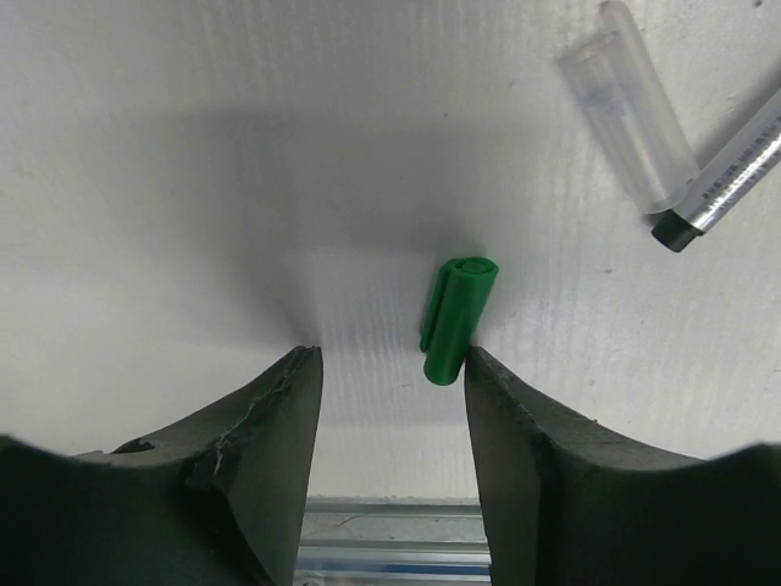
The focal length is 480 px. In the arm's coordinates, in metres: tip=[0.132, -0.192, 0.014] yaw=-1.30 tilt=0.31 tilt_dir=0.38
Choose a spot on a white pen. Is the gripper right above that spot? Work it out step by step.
White pen: pixel (732, 171)
Where the gripper would land: (391, 349)
Error right in the image ≈ 0.077 m
Error up in the image ≈ 0.063 m
Image right, in the arm's axes = (cos(yaw), sin(yaw)) = (cos(-1.30), sin(-1.30)) = (0.267, -0.964)
Image up, in the arm's axes = (-sin(yaw), cos(yaw)) = (0.964, 0.267)
Move = error right × image right + error up × image up = 0.077 × (0.267, -0.964) + 0.063 × (0.964, 0.267) = (0.081, -0.057) m
New position = tip + move = (0.132, -0.192) + (0.081, -0.057) = (0.213, -0.249) m
Distance to move = √(0.081² + (-0.057)²) = 0.099 m
Lined up (within 0.02 m)? 0.099 ≥ 0.02, so no
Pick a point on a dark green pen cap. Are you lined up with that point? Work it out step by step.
Dark green pen cap: pixel (458, 315)
Where the gripper would land: (391, 349)
Error right in the image ≈ 0.019 m
Error up in the image ≈ 0.020 m
Image right, in the arm's axes = (cos(yaw), sin(yaw)) = (cos(-1.30), sin(-1.30)) = (0.267, -0.964)
Image up, in the arm's axes = (-sin(yaw), cos(yaw)) = (0.964, 0.267)
Move = error right × image right + error up × image up = 0.019 × (0.267, -0.964) + 0.020 × (0.964, 0.267) = (0.024, -0.013) m
New position = tip + move = (0.132, -0.192) + (0.024, -0.013) = (0.156, -0.205) m
Distance to move = √(0.024² + (-0.013)²) = 0.027 m
Lined up (within 0.02 m)? 0.027 ≥ 0.02, so no
